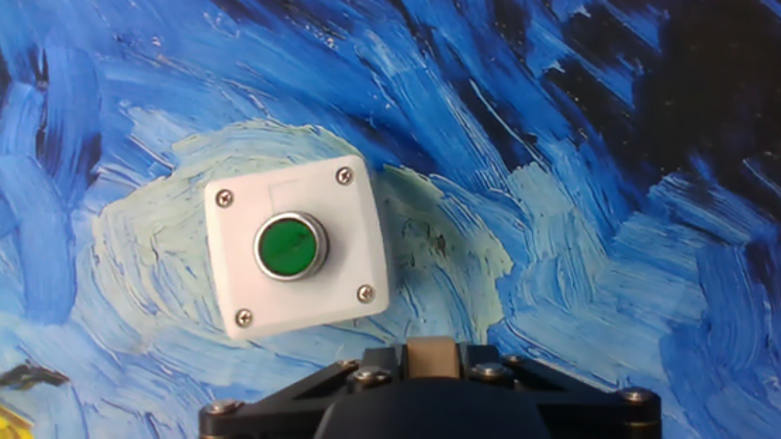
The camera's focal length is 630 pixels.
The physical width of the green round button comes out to 2.3 centimeters.
